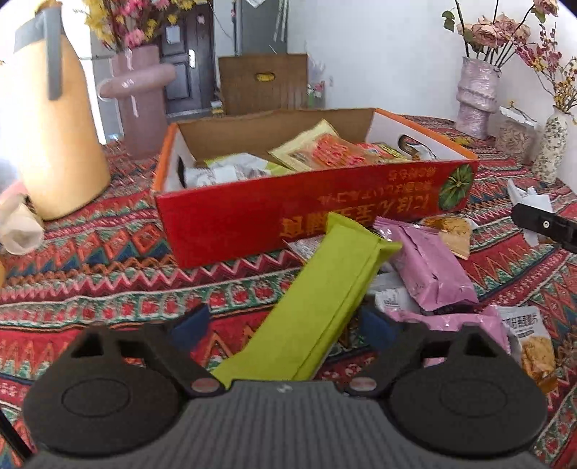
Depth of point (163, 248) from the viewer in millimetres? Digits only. 228
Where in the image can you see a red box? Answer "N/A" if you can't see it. (288, 213)
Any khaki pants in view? no
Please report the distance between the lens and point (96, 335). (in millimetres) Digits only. 73
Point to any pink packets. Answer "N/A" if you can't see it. (428, 267)
